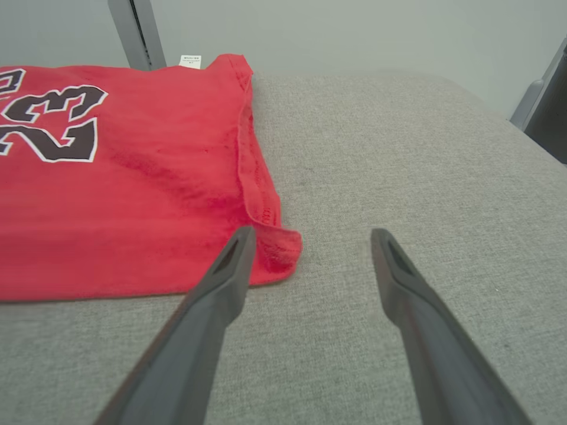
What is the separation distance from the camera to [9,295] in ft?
0.496

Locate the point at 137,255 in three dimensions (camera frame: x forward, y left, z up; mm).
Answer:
(165, 80, -24)

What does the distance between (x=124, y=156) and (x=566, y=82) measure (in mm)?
1064

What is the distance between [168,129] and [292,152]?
9.8 centimetres

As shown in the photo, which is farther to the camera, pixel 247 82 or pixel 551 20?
pixel 551 20

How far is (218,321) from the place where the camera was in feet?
0.253

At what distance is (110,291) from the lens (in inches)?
6.07

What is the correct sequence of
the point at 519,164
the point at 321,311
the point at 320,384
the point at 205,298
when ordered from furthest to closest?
1. the point at 519,164
2. the point at 321,311
3. the point at 320,384
4. the point at 205,298

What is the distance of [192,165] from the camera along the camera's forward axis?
198mm

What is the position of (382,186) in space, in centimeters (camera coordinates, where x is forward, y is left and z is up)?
(21.3, -7.4, 1.9)

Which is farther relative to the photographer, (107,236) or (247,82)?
(247,82)

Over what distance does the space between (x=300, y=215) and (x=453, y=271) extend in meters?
0.099

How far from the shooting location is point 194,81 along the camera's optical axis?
31.4 centimetres

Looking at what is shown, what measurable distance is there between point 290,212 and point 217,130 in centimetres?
10.0

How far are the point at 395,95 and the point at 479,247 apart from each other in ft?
0.712

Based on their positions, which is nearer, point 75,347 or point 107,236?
point 75,347

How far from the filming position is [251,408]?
0.124 m

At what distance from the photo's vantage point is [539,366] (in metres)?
0.135

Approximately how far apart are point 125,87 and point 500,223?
0.354 m

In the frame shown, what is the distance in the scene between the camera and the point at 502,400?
1.97 inches

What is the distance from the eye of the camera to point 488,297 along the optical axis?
158 millimetres

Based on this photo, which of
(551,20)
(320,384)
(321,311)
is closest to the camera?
(320,384)

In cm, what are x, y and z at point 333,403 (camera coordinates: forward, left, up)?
(12.5, -2.2, -8.3)
